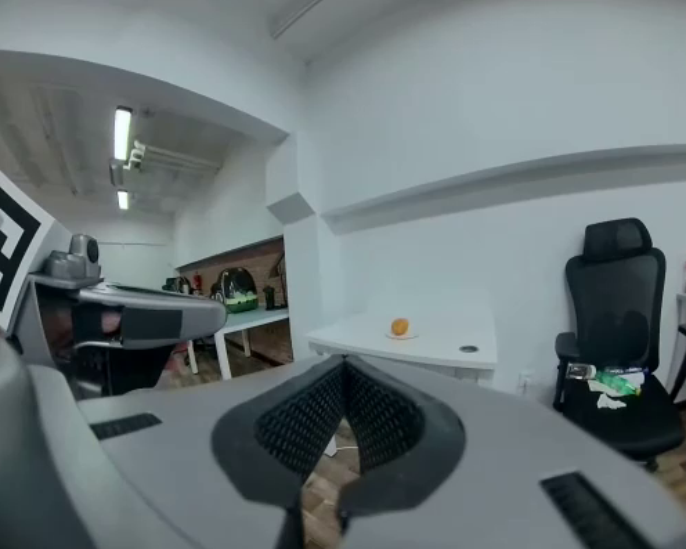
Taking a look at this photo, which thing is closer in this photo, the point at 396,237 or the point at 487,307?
the point at 487,307

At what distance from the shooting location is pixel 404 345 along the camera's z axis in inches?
30.32

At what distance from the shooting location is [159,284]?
15.037ft

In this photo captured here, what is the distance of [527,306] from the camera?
85.9 centimetres

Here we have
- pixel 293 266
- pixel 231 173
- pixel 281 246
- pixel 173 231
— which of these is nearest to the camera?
pixel 293 266

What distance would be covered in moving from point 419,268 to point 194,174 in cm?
425.0

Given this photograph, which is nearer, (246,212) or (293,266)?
(293,266)

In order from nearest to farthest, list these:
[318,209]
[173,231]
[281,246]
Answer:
[318,209] < [281,246] < [173,231]

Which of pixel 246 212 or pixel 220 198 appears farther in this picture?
pixel 220 198

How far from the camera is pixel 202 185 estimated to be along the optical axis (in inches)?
128.46

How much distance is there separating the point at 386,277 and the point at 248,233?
5.325ft

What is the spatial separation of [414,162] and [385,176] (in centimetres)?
18.9

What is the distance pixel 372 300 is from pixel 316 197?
0.84m

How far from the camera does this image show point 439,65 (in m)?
0.82

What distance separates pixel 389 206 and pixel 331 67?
1.39 m

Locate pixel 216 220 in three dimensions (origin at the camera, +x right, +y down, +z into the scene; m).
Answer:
(-1.881, -0.760, 2.774)

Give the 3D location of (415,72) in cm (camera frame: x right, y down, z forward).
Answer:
(44.7, -125.0, 91.0)

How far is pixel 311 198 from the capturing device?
140.6 cm

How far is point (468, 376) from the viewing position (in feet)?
1.86

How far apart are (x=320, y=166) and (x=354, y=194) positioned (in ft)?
1.36

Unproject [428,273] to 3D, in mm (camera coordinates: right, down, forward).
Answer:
(501, -2, 1178)

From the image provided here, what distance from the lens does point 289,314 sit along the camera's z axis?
66.85 inches

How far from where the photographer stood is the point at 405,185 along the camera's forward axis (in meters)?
1.06
